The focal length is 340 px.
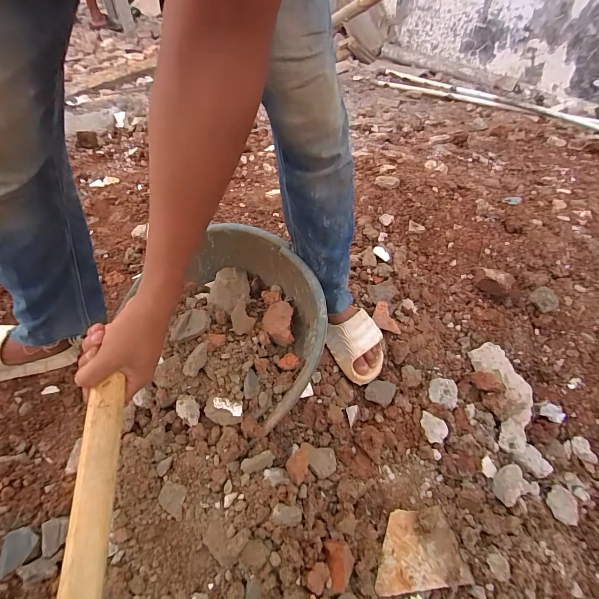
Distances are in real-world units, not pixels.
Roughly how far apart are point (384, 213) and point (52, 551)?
3.641 ft

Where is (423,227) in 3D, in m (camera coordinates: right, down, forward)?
(0.397, -0.231, 1.075)

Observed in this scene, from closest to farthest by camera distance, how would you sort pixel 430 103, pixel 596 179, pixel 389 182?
pixel 389 182, pixel 596 179, pixel 430 103

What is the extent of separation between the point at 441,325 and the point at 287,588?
0.668m

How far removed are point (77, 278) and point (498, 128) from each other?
2.032 m

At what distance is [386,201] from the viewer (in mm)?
1125

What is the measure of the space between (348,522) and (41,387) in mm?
658

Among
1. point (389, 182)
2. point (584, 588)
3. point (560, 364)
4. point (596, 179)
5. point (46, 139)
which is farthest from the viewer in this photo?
point (596, 179)

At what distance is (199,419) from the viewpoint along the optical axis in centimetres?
61.8

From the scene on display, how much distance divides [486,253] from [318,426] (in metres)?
0.757

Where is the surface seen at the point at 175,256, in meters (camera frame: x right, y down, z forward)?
(-0.123, -0.042, 0.332)

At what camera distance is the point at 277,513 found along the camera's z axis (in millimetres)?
555

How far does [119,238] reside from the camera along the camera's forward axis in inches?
39.72

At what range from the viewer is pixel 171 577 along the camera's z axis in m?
0.526

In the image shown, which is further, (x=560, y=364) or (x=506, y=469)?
(x=560, y=364)

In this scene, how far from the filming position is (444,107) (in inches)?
80.84

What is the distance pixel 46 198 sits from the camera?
51.6cm

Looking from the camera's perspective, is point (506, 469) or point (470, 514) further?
point (506, 469)

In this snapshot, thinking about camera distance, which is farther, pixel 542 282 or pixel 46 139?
pixel 542 282

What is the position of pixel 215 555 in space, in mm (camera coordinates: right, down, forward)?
(-136, 415, 547)

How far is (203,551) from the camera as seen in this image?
55.6cm

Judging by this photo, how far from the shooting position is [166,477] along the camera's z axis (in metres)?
0.581

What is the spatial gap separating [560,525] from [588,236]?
35.06 inches
